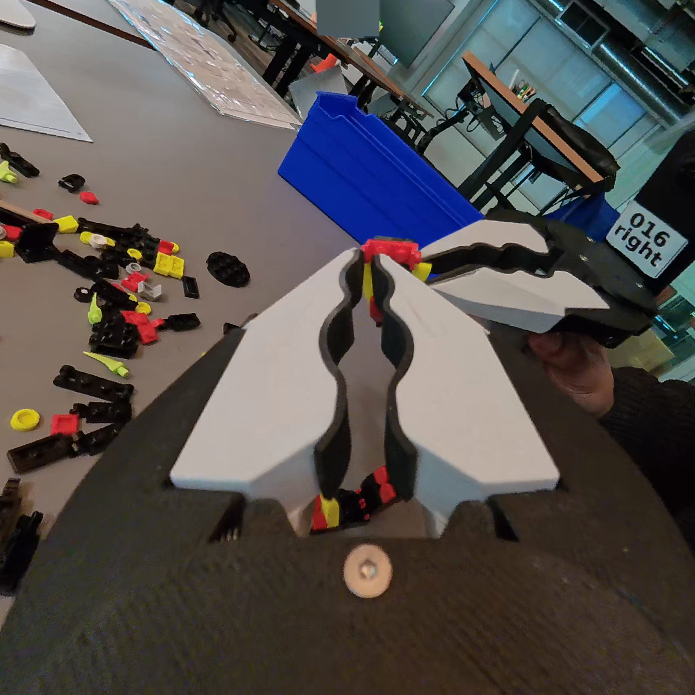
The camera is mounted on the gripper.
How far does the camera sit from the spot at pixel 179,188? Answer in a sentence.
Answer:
From the viewpoint of this photo, the spot at pixel 179,188 is 31.8 cm away.
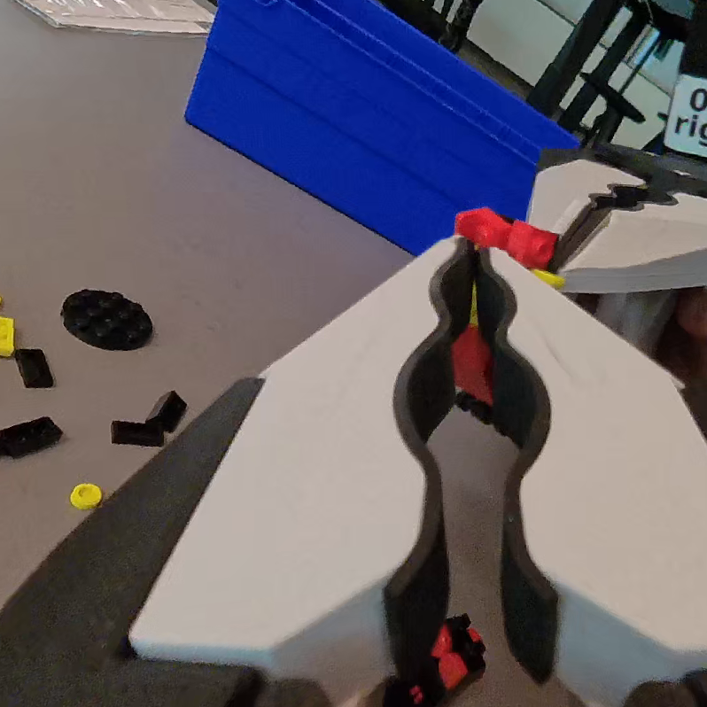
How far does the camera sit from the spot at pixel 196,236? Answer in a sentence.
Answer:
From the viewpoint of this photo, the spot at pixel 196,236 is 38.0 cm away.
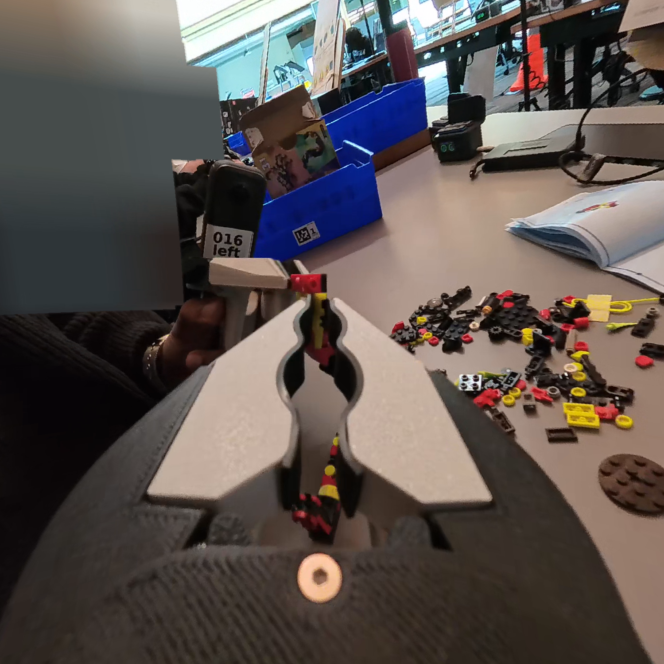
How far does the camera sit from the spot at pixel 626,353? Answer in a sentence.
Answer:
From the viewpoint of this photo, the spot at pixel 626,353 is 25.8 cm away.
